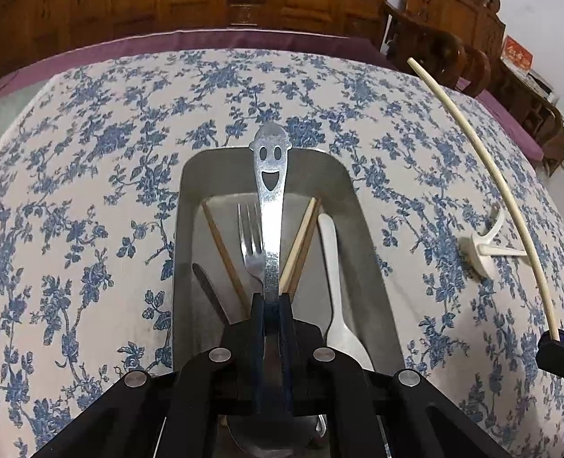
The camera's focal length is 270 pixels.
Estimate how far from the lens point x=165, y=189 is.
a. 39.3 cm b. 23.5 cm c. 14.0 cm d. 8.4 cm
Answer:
b
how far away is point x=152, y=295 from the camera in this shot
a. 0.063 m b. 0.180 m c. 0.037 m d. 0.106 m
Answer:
b
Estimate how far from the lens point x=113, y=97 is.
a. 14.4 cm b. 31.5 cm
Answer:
b
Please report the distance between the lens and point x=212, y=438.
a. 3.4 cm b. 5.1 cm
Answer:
b
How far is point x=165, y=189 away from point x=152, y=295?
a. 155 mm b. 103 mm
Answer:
b
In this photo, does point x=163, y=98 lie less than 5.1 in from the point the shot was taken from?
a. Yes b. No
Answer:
b
